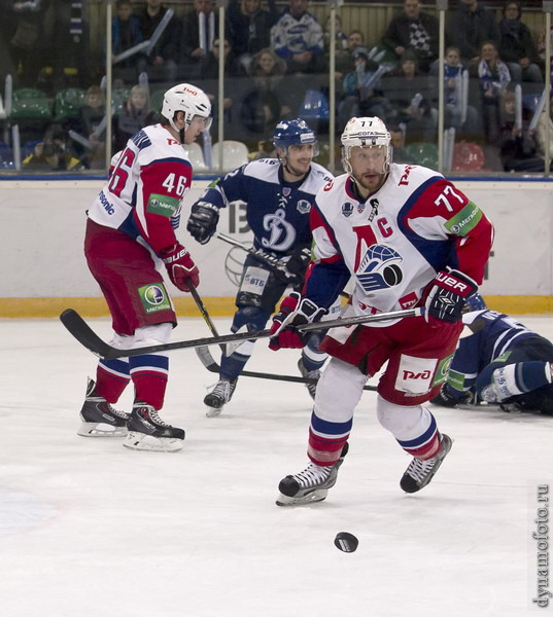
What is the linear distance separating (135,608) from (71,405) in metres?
4.78

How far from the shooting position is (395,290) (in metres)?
5.92

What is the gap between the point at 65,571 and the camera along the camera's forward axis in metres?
4.84

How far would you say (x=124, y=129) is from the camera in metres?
14.6

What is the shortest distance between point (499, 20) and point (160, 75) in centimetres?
239

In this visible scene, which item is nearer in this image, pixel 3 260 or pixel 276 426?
pixel 276 426

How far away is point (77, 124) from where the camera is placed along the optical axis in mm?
14719

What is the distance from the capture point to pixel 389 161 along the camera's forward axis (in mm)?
5879

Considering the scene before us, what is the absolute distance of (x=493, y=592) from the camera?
4559mm

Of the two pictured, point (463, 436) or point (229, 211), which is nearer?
point (463, 436)

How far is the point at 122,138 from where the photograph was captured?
14578 millimetres

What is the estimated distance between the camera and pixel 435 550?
518cm

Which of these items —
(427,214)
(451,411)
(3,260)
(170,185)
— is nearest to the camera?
(427,214)

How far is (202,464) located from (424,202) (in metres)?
1.62

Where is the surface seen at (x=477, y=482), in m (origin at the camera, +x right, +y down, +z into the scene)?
(0.55, 0.47, 6.59)

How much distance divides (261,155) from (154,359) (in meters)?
7.62

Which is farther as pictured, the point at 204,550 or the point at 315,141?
the point at 315,141

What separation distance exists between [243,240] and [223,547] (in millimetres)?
9043

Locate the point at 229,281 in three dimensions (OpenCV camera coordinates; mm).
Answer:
(-279, -161, 14273)

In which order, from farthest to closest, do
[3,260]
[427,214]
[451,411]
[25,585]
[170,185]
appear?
[3,260] → [451,411] → [170,185] → [427,214] → [25,585]

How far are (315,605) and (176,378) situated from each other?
6080mm

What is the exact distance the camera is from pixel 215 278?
46.7ft

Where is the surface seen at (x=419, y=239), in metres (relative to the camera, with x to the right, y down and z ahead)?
(0.35, -0.17, 5.86)
